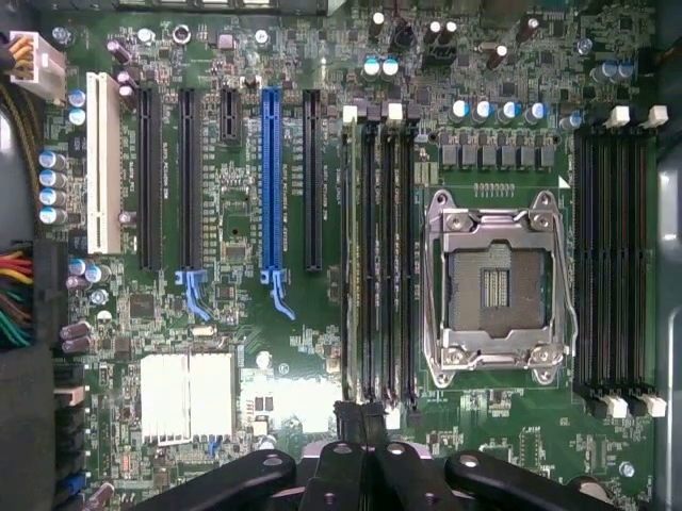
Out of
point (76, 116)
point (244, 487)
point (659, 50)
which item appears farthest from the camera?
point (659, 50)

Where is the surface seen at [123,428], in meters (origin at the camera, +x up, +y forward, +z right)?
(-0.087, 0.214, -0.112)

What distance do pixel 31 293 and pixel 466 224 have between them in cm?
21.1

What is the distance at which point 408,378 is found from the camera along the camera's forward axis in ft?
0.718

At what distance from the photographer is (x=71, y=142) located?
20.8cm

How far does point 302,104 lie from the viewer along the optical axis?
0.216 meters

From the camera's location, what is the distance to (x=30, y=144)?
0.671 feet

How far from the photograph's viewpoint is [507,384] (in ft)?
0.732

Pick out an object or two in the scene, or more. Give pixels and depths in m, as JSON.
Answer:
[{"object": "socket", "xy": [497, 283], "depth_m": 0.220}]

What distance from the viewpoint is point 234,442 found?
0.216 meters

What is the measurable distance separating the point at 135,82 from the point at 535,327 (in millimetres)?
241

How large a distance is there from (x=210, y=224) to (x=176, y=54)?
8.9 centimetres

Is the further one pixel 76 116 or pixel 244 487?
pixel 76 116

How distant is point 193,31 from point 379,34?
96mm

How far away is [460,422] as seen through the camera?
0.730 ft

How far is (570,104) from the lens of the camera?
0.729 ft

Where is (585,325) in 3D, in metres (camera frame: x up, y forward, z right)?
(-0.035, 0.222, 0.131)

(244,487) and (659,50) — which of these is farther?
(659,50)
